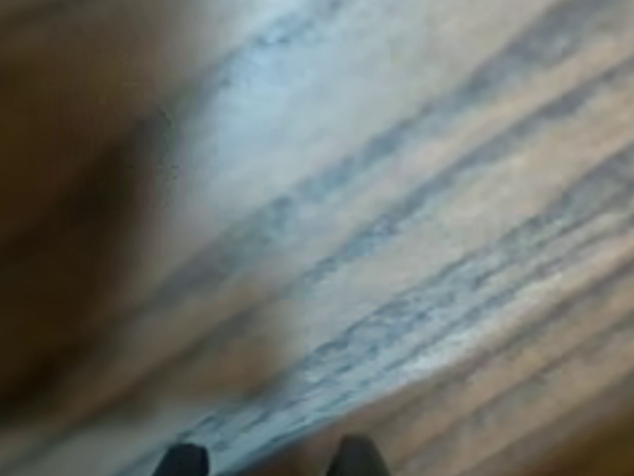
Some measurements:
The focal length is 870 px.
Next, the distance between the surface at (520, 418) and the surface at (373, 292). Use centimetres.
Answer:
2.9 cm
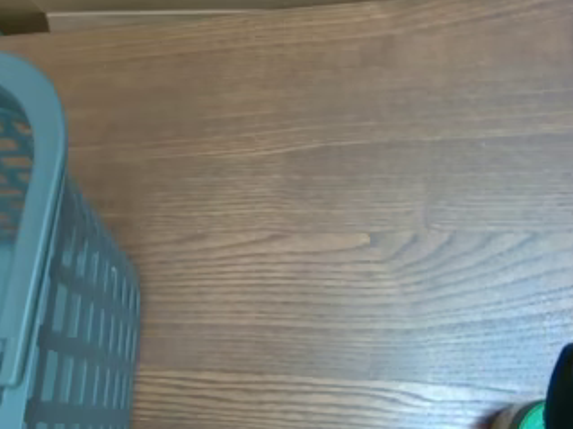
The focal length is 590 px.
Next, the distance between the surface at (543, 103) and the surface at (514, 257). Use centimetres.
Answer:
14.9 cm
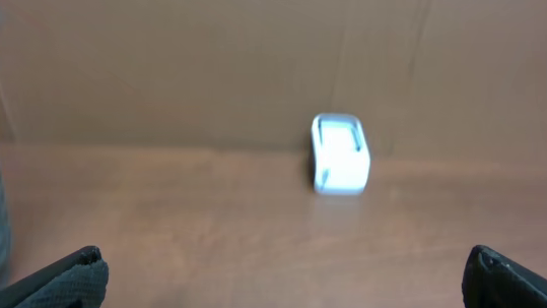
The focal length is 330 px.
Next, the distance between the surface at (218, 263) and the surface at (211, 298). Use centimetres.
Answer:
5.1 cm
